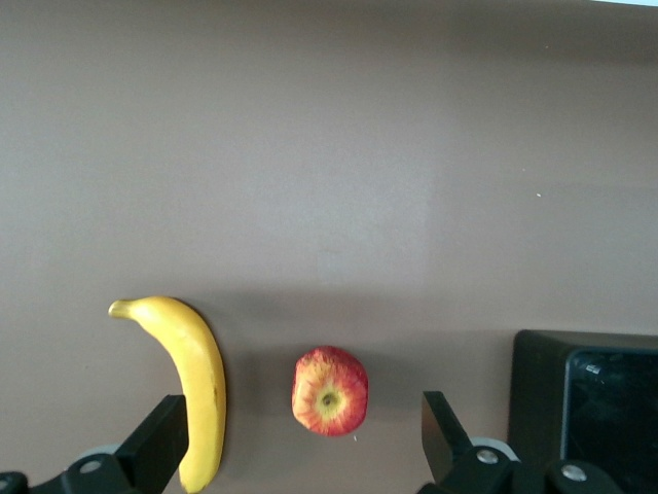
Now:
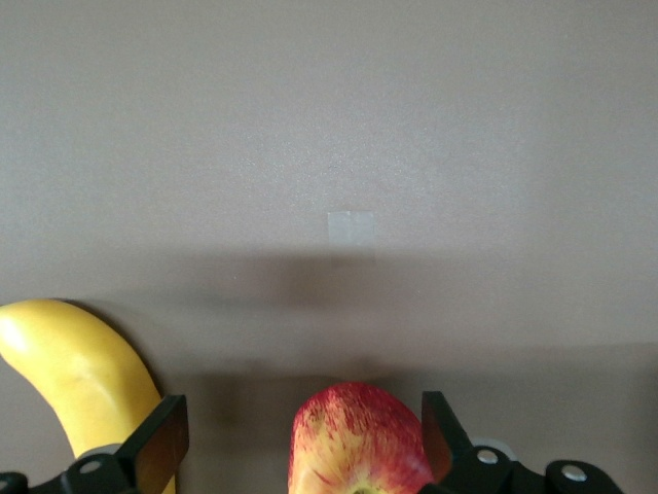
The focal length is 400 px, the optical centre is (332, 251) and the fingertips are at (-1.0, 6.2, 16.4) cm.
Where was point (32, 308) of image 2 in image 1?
[158, 300]
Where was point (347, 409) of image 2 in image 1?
[324, 355]
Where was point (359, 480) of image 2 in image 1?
[328, 385]
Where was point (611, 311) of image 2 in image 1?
[474, 312]
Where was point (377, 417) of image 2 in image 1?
[339, 359]
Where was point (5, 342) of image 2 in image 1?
[143, 317]
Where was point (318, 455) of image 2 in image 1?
[308, 373]
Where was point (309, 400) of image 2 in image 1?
[304, 354]
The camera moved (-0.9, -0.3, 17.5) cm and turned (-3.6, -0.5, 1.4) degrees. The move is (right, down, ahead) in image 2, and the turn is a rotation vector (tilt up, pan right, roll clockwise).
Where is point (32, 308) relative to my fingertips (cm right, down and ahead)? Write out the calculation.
Match in image 1: (158, 300)
Lens distortion: small
Corrected for the turn = (158, 300) rotated by (3.6, 0.5, -1.4) degrees = (164, 279)
Disparity in x = 164 - 32 = 132 px
Pixels from centre = 164 - 332 = -168 px
Depth = (focal length × move right - pixels from centre × move ahead) / disparity = (400 × (-0.9) - (-168) × 17.5) / 132 = (-360 - (-2940)) / 132 = 2580 / 132 = 19.5 cm
Right of the camera ≈ -14.8 cm
Down from the camera ≈ 2.8 cm
From the fingertips = (right, down, depth) - fingertips = (-14.8, 2.8, 19.5) - (-1.0, 6.2, 16.4) = (-13.8, -3.4, 3.1) cm
Between the fingers? no
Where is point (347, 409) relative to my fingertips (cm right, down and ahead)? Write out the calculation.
Match in image 1: (324, 355)
Lens distortion: small
Corrected for the turn = (324, 355) rotated by (3.6, 0.5, -1.4) degrees = (330, 329)
Disparity in y = 329 - 409 = -80 px
Pixels from centre = 329 - 251 = 78 px
Depth = (focal length × move down - pixels from centre × move ahead) / disparity = (400 × (-0.3) - 78 × 17.5) / (-80) = (-120 - 1365) / (-80) = -1485 / (-80) = 18.6 cm
Right of the camera = (x - centre x) × depth / focal length = (347 - 332) × 18.6 / 400 = 0.7 cm
Down from the camera = (y - centre y) × depth / focal length = (409 - 251) × 18.6 / 400 = 7.3 cm
From the fingertips = (right, down, depth) - fingertips = (0.7, 7.3, 18.6) - (-1.0, 6.2, 16.4) = (1.7, 1.1, 2.2) cm
Between the fingers? no
